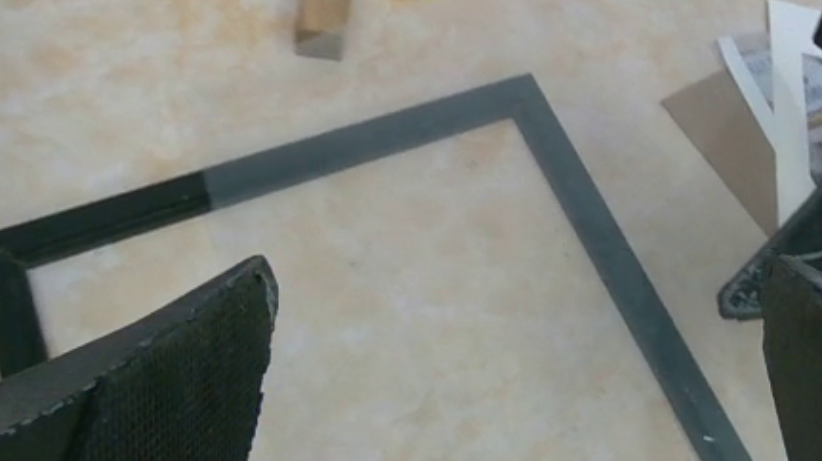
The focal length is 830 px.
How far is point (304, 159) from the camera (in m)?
0.50
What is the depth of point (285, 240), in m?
0.47
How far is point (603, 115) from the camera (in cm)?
56.5
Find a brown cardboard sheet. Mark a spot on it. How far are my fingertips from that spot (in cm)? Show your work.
Where the fingertips would meet: pixel (519, 278), depth: about 14.9 cm
Brown cardboard sheet: pixel (710, 126), depth: about 58.1 cm
Forward = object depth - fingertip depth = 58.1 - 14.9 = 43.2 cm
Right of the fingertips: about 13.5 cm
Down from the fingertips: about -5.1 cm
Straight-line distance = sqrt(forward^2 + right^2 + down^2) = sqrt(43.2^2 + 13.5^2 + (-5.1)^2) = 45.5 cm
